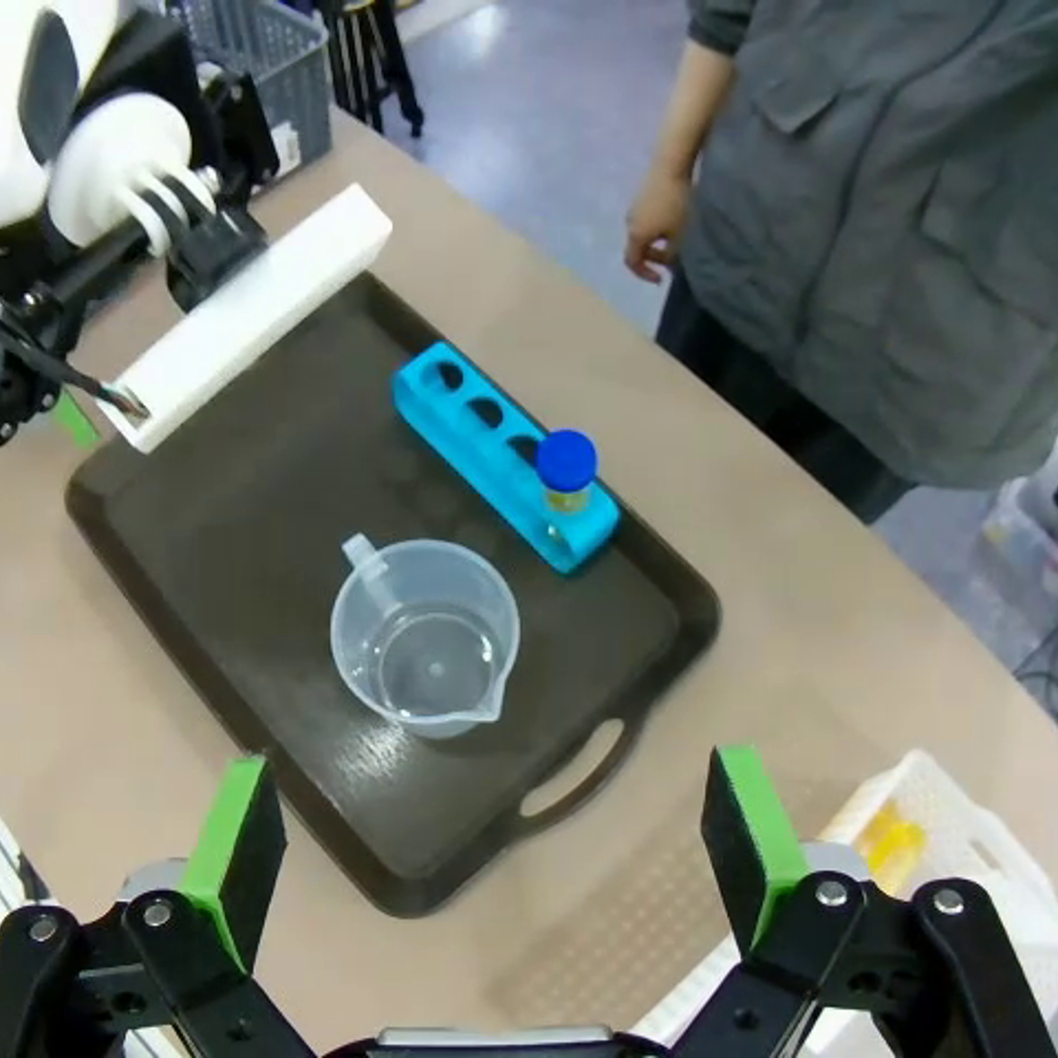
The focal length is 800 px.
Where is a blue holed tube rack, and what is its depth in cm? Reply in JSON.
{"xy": [448, 402], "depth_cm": 50.8}
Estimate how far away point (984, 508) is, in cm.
149.7
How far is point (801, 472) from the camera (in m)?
0.559
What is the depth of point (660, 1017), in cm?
42.3
